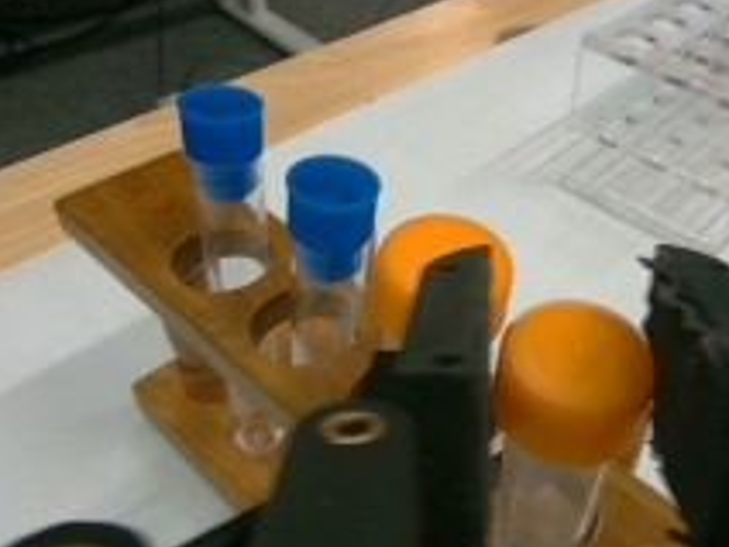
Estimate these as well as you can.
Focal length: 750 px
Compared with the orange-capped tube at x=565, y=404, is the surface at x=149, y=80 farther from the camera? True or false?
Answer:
True
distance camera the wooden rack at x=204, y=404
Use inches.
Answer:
9.3
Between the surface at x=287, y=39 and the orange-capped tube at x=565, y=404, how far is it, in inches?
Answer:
69.7
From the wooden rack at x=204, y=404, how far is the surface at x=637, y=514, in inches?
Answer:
5.8
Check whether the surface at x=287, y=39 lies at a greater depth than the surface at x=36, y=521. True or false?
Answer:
True
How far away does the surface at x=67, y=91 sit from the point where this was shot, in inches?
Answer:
66.5
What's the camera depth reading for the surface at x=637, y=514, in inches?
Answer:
4.8
